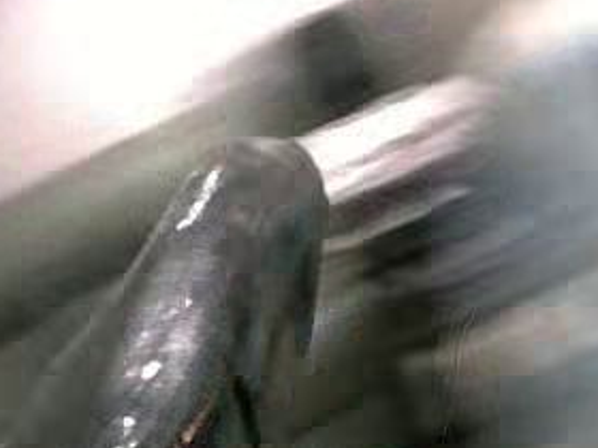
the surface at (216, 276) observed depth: 7.0 centimetres.
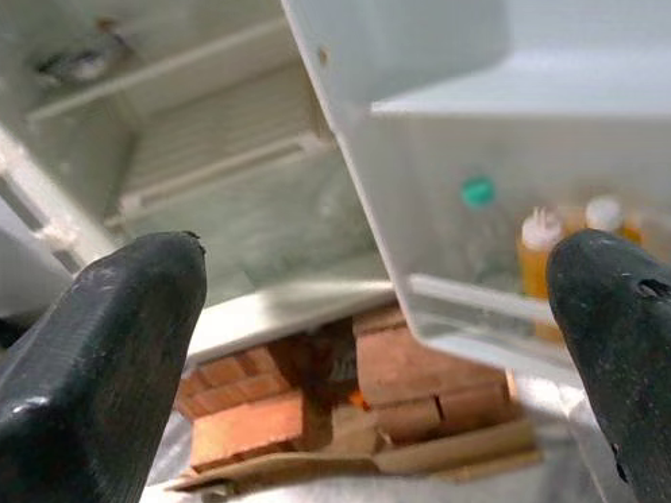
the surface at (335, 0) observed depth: 42.7 centimetres.
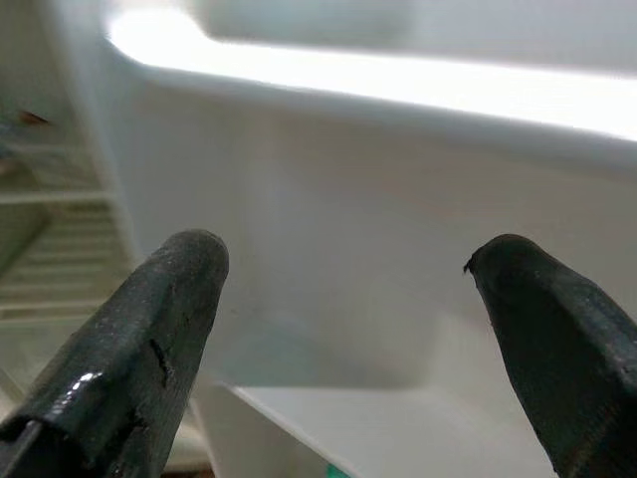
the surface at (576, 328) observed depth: 6.4 centimetres.
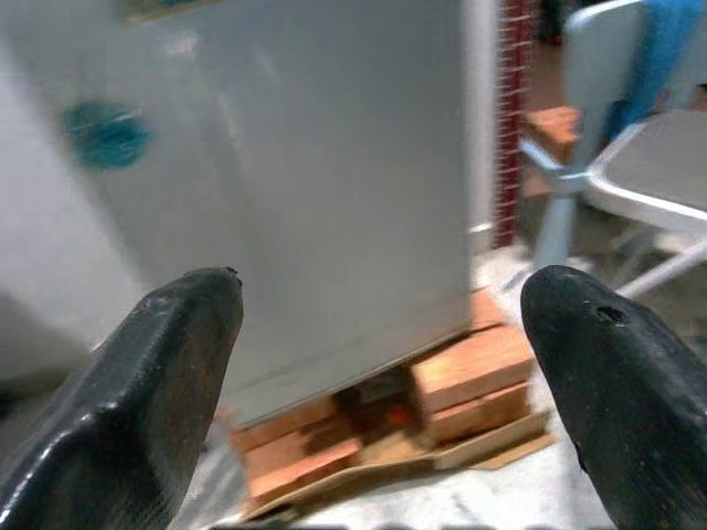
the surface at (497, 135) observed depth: 111.1 centimetres.
